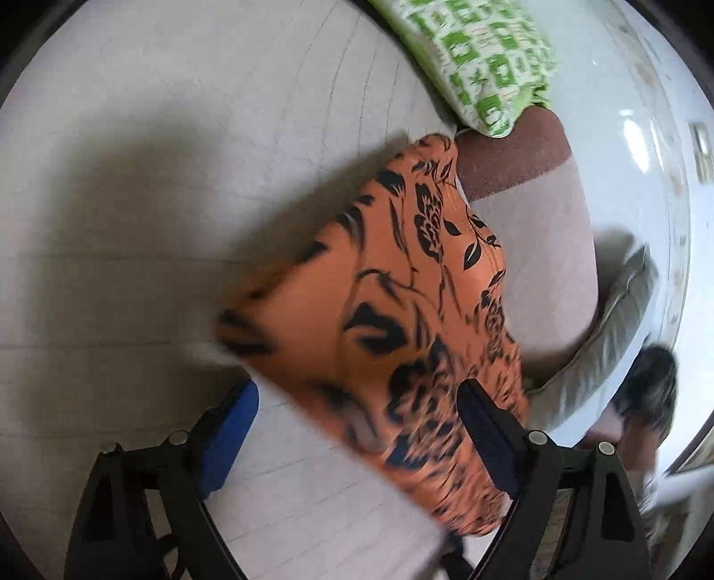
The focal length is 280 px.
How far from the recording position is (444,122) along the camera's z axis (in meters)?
0.323

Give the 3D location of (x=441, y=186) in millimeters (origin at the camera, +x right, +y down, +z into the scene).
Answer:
(75, -103, 219)

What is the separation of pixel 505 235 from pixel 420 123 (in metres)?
0.251

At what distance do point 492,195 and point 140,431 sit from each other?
19.26 inches

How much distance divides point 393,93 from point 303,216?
0.207 meters

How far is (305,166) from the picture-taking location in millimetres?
147

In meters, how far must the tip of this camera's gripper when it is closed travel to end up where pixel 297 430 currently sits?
0.048

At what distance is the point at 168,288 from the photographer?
0.305ft

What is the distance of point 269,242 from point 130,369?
0.296 feet

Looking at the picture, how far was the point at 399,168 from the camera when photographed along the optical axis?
0.159 m

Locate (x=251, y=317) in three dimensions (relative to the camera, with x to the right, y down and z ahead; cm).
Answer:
(-3.3, 0.5, 8.0)

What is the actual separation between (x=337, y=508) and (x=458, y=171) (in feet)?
1.492

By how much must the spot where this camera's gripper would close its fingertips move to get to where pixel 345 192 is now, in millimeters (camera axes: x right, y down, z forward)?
(-8, -107, 38)

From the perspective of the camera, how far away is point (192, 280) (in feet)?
0.332

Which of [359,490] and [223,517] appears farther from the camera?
[359,490]

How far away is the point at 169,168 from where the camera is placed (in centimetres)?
9.0

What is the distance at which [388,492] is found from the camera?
18.5 cm

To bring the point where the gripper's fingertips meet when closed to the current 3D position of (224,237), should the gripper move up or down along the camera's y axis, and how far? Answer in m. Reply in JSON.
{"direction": "up", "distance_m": 0.065}

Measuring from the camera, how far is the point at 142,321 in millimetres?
84

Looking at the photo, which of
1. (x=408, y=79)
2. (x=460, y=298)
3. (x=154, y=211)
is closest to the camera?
(x=154, y=211)

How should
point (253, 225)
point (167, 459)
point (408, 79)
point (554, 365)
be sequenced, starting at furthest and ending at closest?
point (554, 365)
point (408, 79)
point (253, 225)
point (167, 459)

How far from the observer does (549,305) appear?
1.459 ft

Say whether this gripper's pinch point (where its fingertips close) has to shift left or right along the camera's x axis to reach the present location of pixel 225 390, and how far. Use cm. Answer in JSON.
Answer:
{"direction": "left", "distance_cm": 6.0}

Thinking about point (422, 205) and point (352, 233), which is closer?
point (352, 233)

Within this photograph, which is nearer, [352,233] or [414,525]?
[352,233]

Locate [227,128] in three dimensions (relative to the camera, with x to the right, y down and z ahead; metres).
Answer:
(-0.069, -0.092, 0.110)

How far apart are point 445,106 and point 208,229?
409 millimetres
